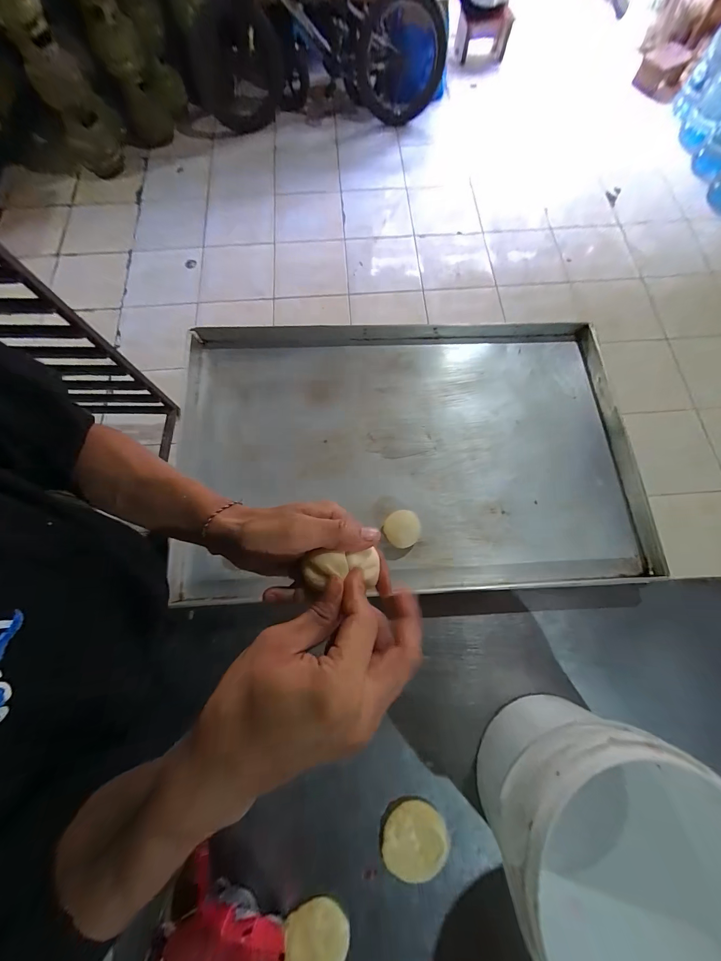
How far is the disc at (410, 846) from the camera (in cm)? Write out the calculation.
Endpoints: (414, 796), (414, 885)
Real span ≈ 10.9 cm
Span in the image = 885 - 796 = 89 px
Focal length ≈ 320 px
Depth = focal length × real span / span in the image = 320 × 10.9 / 89 = 39.2 cm
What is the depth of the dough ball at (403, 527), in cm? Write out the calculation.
Endpoints: (401, 509), (401, 550)
Real span ≈ 6.1 cm
Span in the image = 550 - 509 = 41 px
Depth = focal length × real span / span in the image = 320 × 6.1 / 41 = 47.6 cm
